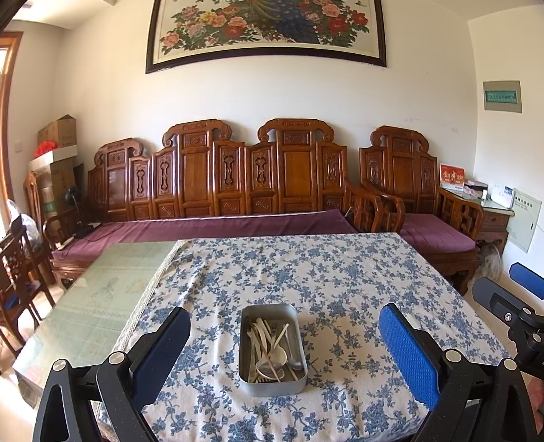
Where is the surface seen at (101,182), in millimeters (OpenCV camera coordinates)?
(-1425, -351, 1572)

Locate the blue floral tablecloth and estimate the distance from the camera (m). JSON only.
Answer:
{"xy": [324, 280], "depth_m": 0.681}

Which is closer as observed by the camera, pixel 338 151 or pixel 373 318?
pixel 373 318

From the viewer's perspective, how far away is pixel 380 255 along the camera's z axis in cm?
80.6

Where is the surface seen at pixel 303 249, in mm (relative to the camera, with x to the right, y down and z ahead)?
(116, 106, 873)

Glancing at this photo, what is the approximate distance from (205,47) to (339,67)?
970mm

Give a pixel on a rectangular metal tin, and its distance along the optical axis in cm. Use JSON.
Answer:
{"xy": [273, 348], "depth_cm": 43.7}

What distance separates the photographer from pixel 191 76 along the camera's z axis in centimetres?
141.4

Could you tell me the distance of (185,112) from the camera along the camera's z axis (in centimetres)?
150.6

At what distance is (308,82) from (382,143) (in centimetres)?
69.1

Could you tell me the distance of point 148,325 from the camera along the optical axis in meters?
0.502

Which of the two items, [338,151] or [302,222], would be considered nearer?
[302,222]

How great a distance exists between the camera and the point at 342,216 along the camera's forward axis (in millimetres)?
1473

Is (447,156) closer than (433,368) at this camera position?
No

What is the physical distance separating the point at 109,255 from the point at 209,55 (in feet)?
4.727

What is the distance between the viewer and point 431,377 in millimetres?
54

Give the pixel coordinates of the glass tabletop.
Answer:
(93, 306)

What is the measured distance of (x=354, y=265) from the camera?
752 mm

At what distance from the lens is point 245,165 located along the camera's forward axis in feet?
5.127

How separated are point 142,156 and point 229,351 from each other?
162.9 cm
